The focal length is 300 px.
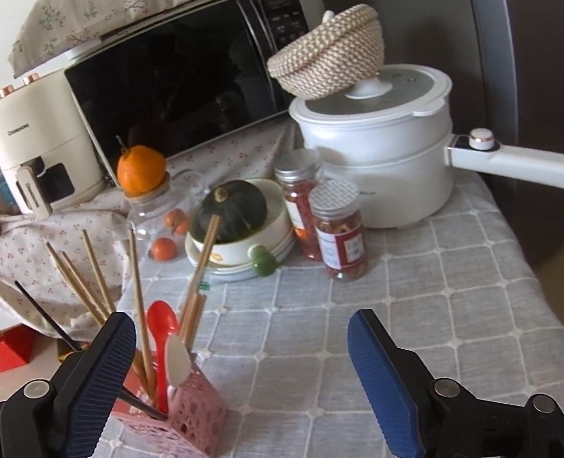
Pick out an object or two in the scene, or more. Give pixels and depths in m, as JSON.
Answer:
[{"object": "white pot", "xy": [382, 151], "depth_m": 0.422}, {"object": "woven basket", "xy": [326, 59], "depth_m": 0.414}, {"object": "holder", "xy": [188, 417], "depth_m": 0.277}]

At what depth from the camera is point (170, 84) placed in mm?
586

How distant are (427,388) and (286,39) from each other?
652mm

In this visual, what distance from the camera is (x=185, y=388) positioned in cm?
28.2

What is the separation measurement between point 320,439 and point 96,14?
666 mm

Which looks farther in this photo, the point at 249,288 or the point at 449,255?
the point at 249,288

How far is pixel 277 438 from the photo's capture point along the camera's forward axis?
0.31 m

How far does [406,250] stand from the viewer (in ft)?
1.53

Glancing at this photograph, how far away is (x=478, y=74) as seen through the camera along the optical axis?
49.1 cm

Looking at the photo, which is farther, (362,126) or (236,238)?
(236,238)

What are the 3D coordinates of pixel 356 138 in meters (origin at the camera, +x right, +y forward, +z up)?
(0.092, 0.418, 0.109)

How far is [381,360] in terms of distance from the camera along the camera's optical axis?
0.09m

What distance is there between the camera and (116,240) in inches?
26.71

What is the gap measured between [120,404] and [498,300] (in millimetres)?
414

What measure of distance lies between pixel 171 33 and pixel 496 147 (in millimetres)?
544

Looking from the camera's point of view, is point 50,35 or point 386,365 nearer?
point 386,365

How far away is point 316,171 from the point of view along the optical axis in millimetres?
428

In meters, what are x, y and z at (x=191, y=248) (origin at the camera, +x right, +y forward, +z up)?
(-0.135, 0.525, -0.031)
